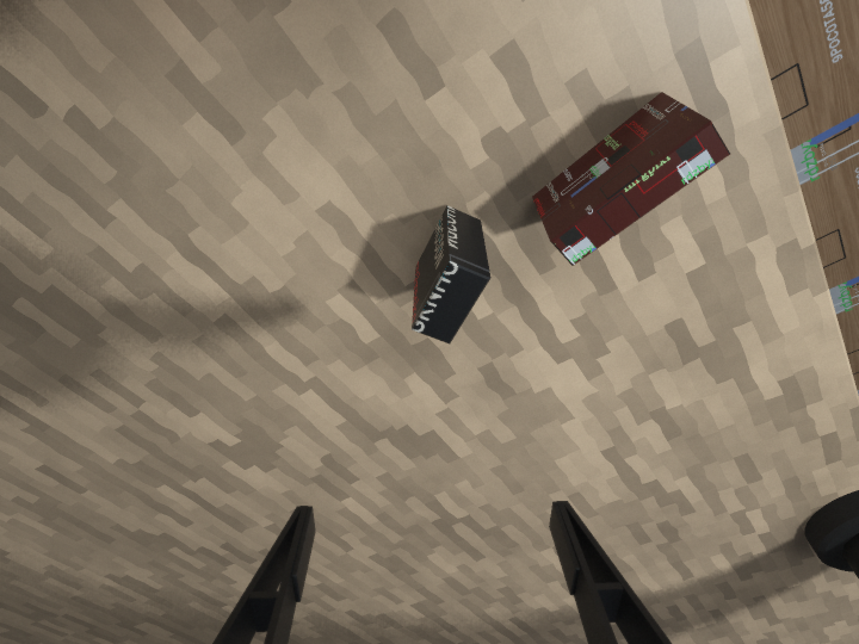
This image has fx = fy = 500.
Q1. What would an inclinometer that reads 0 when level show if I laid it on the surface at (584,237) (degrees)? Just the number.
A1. 0

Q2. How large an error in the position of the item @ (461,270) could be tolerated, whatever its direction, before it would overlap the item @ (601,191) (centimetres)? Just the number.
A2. 2.7

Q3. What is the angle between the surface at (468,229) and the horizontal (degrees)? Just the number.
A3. 90

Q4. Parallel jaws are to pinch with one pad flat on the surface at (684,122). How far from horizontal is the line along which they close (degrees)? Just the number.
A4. 0

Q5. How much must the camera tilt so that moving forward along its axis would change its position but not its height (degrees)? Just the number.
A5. 54

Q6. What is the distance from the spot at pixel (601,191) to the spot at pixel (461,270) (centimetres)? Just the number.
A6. 6.4

